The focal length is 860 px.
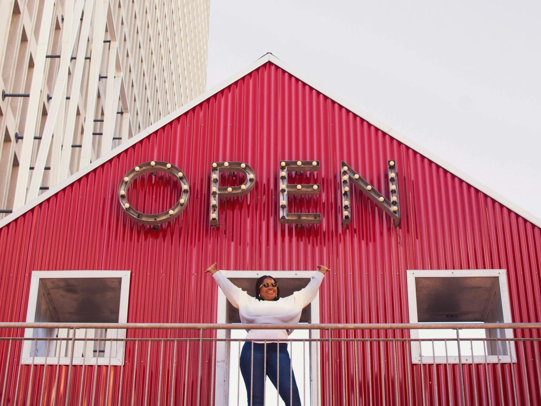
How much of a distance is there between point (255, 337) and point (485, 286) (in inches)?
188

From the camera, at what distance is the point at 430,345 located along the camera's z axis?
45.3ft

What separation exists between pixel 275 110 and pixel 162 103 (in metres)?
42.0

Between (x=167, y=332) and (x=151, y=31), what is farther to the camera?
(x=151, y=31)

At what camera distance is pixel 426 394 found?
12734 millimetres

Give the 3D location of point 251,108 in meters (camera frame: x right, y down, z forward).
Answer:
(-0.34, -1.70, 15.61)

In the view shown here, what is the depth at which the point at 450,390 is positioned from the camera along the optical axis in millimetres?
10894

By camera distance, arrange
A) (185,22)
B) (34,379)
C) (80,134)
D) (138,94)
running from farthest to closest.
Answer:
1. (185,22)
2. (138,94)
3. (80,134)
4. (34,379)

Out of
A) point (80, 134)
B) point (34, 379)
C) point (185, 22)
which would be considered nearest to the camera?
point (34, 379)

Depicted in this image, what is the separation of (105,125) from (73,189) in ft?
79.9

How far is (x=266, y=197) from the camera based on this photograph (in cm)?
1472

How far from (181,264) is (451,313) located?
506cm

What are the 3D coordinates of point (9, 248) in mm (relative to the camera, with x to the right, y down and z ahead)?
(-4309, 753, 14296)

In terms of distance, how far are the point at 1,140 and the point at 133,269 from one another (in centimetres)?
1271

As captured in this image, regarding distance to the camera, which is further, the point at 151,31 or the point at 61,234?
the point at 151,31

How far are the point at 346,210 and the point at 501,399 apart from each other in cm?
460

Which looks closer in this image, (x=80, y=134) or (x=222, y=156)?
(x=222, y=156)

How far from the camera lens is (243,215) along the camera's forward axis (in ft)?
47.8

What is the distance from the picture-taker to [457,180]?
14619 mm

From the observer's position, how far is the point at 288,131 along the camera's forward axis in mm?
15367

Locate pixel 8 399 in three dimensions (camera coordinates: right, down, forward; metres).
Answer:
(-3.90, 2.92, 12.87)

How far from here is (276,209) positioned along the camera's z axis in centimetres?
1461

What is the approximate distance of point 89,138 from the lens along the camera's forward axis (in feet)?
115
